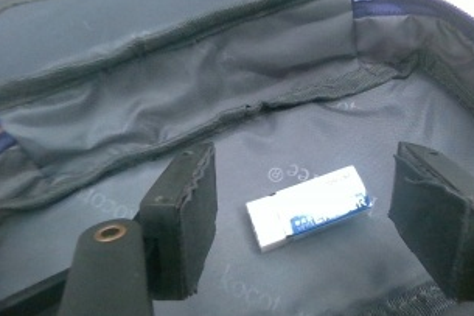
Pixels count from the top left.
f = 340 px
### Sanity check: how long is the eraser at (319, 203) really, in centimetres? Don't use digits.
four centimetres

### Estimate the real-world distance between the blue zip at (398, 3) and the eraser at (319, 203). Answer in centimetres. Don't use digits.
nine centimetres

### Estimate the camera's range to the eraser at (319, 203). Answer in centimetres. Don't use digits.
twelve centimetres

